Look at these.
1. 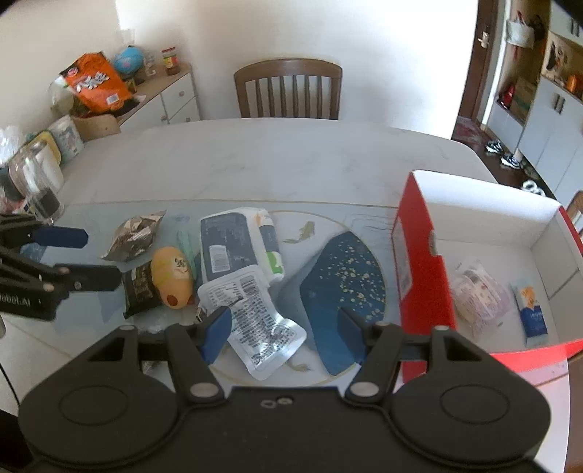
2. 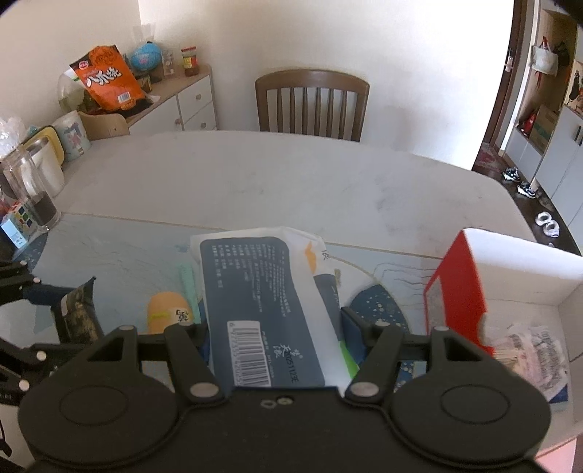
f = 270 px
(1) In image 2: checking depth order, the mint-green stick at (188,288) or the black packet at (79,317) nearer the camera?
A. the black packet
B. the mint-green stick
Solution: A. the black packet
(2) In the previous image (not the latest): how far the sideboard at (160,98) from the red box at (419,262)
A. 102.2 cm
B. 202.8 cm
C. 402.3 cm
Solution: A. 102.2 cm
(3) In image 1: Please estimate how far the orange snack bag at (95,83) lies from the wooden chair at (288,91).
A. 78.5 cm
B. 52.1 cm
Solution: A. 78.5 cm
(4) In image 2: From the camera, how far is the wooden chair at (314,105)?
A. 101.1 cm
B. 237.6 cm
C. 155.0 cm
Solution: A. 101.1 cm
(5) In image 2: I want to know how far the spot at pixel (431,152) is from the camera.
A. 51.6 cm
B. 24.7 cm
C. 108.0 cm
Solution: C. 108.0 cm
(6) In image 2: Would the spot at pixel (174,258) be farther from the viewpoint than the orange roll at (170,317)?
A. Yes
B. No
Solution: A. Yes
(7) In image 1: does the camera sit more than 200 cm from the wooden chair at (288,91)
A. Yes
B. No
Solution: B. No
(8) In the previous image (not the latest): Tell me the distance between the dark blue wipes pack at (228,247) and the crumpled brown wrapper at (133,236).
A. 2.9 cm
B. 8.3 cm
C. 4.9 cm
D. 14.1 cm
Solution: D. 14.1 cm
